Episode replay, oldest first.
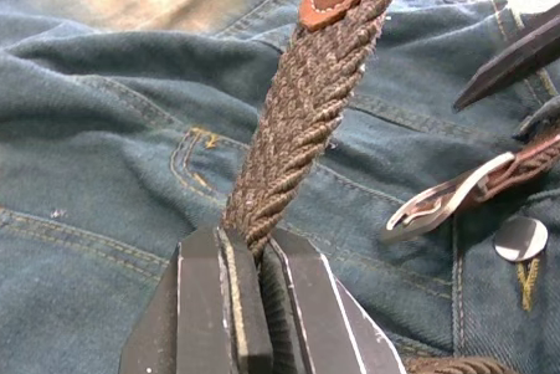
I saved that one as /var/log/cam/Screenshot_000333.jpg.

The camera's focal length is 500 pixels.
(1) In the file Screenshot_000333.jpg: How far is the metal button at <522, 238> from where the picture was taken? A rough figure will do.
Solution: 18 centimeters
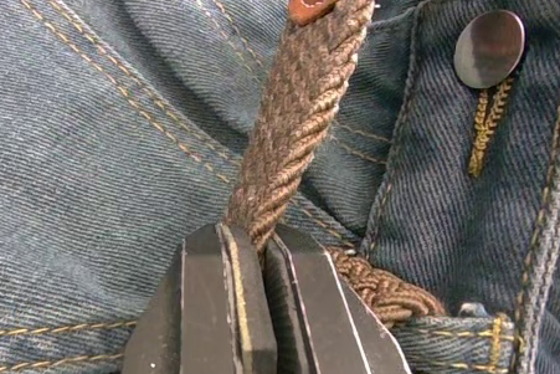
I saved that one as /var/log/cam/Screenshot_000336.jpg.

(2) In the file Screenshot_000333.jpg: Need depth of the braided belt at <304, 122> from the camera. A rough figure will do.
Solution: 9 centimeters
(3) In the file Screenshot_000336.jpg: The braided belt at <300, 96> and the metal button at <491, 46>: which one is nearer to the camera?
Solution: the braided belt
